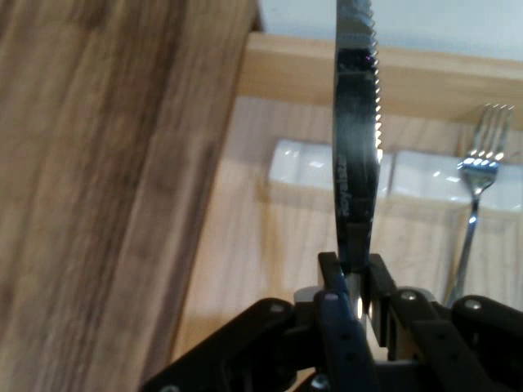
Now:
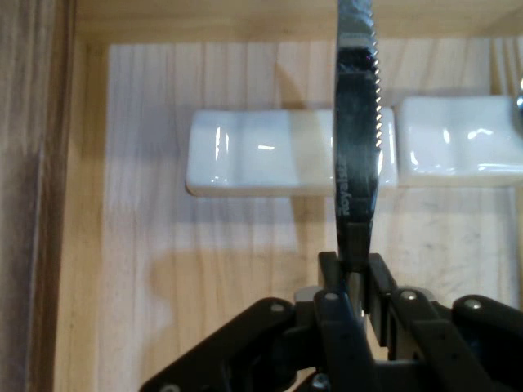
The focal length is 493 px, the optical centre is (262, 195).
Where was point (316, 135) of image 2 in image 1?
hidden
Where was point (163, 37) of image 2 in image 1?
[269, 95]
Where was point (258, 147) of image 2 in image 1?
[312, 164]
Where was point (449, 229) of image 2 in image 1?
[415, 231]
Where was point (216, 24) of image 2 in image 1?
[300, 93]
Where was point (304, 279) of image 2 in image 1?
[324, 244]
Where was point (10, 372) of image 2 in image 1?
[187, 233]
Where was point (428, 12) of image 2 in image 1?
[420, 106]
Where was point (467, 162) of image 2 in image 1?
[428, 192]
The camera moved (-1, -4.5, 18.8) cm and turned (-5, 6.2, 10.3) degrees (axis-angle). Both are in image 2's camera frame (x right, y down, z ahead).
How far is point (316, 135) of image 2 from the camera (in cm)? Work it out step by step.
Match in image 1: hidden, so can't triangulate
Estimated depth ≈ 24.9 cm
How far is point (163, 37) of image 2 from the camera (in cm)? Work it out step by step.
Match in image 1: (269, 95)
Lens distortion: small
With the camera's turn undone = (269, 95) rotated by (5, -6.2, -10.3) degrees = (193, 54)
Disparity in x = 193 − 163 = 30 px
Pixels from centre = 193 − 262 = -69 px
Depth = (focal length × move right − pixels from centre × move ahead) / disparity = (493 × (-1) − (-69) × 18.8) / 30 = (-493 − (-1297.2)) / 30 = 804.2 / 30 = 26.8 cm
